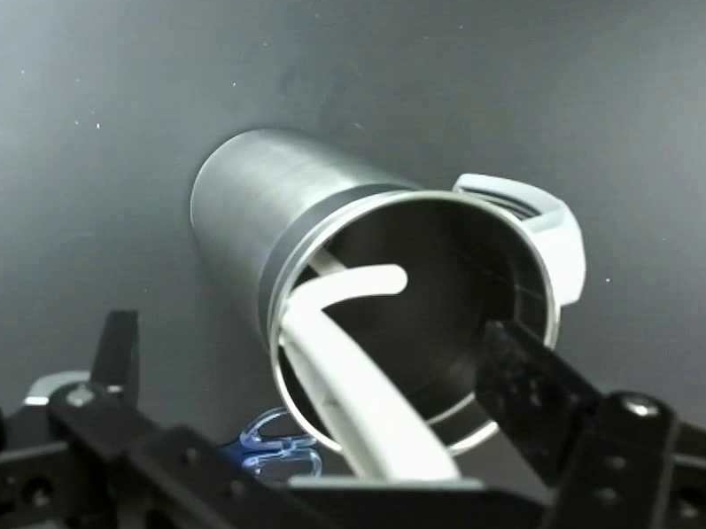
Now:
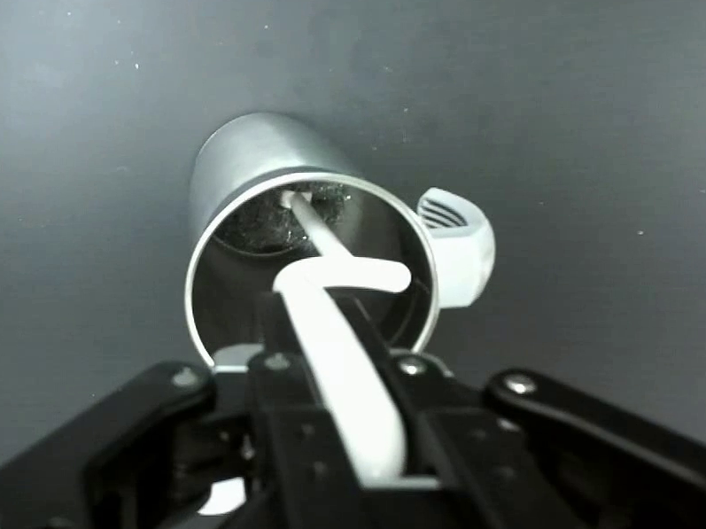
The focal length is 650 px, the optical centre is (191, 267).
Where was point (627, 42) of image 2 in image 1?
[589, 95]
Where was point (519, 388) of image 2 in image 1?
on the gripper
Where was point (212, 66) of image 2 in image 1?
[178, 124]
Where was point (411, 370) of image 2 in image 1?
on the gripper
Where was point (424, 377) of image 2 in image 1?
on the gripper
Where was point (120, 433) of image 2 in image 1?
on the gripper
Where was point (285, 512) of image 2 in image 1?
on the gripper
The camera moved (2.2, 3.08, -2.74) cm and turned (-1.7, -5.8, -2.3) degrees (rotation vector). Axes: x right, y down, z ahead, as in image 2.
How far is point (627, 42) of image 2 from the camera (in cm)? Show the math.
In image 1: (589, 95)
Lens distortion: small
Corrected for the turn = (589, 95) rotated by (1.7, 5.8, 2.3) degrees = (698, 80)
Parallax in x = 698 - 627 = 71 px
Pixels from centre = 698 - 191 = 507 px
Depth = (focal length * move right - pixels from centre * move ahead) / parallax = (650 * 2.2 - 507 * (-2.74)) / 71 = (1430 - (-1389.18)) / 71 = 2819.18 / 71 = 39.7 cm
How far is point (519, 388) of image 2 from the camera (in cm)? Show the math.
In image 1: it moves with the camera, so can't triangulate
Estimated depth: about 11.9 cm
